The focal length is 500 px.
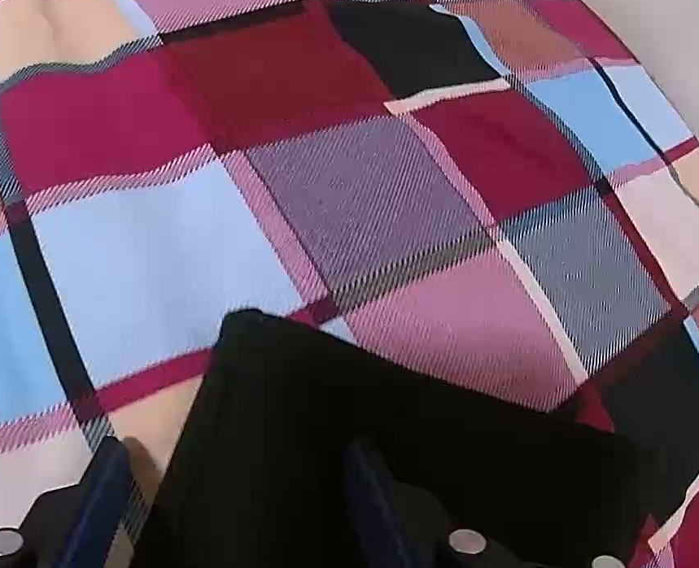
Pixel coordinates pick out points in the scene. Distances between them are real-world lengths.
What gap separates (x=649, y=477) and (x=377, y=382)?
11.1 centimetres

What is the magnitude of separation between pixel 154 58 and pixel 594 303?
18.6 centimetres

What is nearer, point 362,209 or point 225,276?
point 225,276

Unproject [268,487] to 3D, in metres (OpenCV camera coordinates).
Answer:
(-0.019, 0.050, 0.115)

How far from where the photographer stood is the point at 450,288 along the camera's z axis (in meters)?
0.156

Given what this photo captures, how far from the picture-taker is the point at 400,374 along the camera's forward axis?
0.449 ft

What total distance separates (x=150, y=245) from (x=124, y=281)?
0.013 meters

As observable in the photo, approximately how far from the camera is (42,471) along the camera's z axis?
0.102 meters

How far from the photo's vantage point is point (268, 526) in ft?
0.364

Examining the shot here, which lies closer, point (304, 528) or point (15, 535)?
point (15, 535)

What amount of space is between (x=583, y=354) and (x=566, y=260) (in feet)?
0.116

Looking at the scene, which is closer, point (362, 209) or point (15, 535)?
point (15, 535)

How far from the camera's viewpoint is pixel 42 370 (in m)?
0.112

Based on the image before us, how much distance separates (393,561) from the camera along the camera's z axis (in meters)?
0.081

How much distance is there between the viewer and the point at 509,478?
13.2 centimetres

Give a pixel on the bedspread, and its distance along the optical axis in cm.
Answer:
(73, 199), 13.3 cm

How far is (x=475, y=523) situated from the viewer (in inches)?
4.90

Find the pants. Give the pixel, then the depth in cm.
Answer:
(399,444), 12.8 cm

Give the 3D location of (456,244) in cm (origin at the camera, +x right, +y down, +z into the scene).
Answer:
(3.6, -1.3, 16.4)
